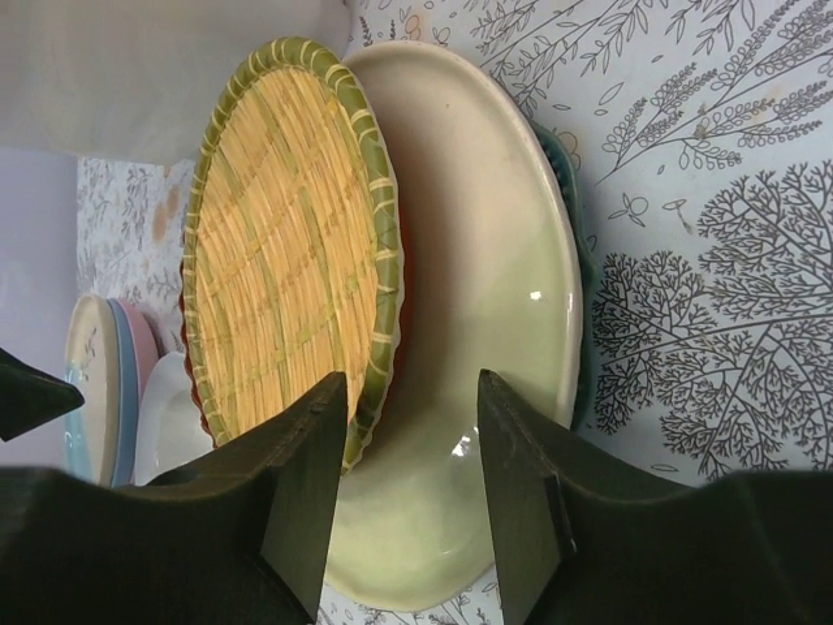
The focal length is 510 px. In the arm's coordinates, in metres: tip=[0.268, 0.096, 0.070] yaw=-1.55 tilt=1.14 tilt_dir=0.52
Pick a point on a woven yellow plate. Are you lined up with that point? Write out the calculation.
Woven yellow plate: pixel (293, 254)
Spot straight below the gripper: (461, 380)
Offset right in the image: about -0.076 m
Offset up in the image: about 0.049 m
Image right, in the arm's axes = (cos(yaw), sin(yaw)) = (cos(-1.55), sin(-1.55)) = (0.021, -1.000)
Image up, in the arm's axes = (-sin(yaw), cos(yaw)) = (1.000, 0.021)
Move = offset right * image right + offset up * image up = -0.076 * (0.021, -1.000) + 0.049 * (1.000, 0.021) = (0.047, 0.077) m
Target = tip + move = (0.268, 0.096) + (0.047, 0.077) = (0.315, 0.173) m
Length of the move = sqrt(0.047^2 + 0.077^2) = 0.090 m
Lined up (within 0.02 m)? 0.090 >= 0.02, so no
